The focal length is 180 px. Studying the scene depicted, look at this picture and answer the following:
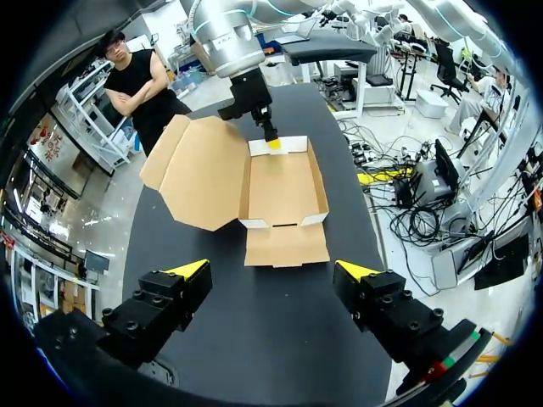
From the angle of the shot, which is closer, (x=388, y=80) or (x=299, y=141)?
(x=299, y=141)

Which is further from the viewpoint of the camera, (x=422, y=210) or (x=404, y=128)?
(x=404, y=128)

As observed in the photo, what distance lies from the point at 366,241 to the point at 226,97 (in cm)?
276.9

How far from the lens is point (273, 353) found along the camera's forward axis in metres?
0.234

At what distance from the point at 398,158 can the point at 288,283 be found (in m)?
1.419

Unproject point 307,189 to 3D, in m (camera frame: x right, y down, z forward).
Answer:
(0.072, -0.020, 0.369)

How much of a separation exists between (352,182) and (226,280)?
1.103 feet

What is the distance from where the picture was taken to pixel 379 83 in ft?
4.107

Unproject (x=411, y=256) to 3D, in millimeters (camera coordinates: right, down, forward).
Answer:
(798, 332, 770)

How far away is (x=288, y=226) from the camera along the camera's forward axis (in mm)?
323

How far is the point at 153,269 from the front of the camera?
36.8cm

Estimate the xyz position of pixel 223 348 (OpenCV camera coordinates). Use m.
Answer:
(-0.097, 0.294, 0.252)

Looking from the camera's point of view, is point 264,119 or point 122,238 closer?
point 264,119

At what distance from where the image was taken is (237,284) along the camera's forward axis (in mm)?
316

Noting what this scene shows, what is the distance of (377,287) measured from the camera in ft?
0.204

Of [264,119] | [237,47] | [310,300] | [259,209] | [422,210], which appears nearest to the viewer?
[237,47]

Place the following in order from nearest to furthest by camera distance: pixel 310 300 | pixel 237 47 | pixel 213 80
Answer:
pixel 237 47 → pixel 310 300 → pixel 213 80

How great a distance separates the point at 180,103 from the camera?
107.4cm

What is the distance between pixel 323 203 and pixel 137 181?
8.221 feet

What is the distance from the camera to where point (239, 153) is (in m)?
0.365

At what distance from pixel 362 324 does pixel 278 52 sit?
4590 mm

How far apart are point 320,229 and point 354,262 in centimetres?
9.0

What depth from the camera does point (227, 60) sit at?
0.223 metres
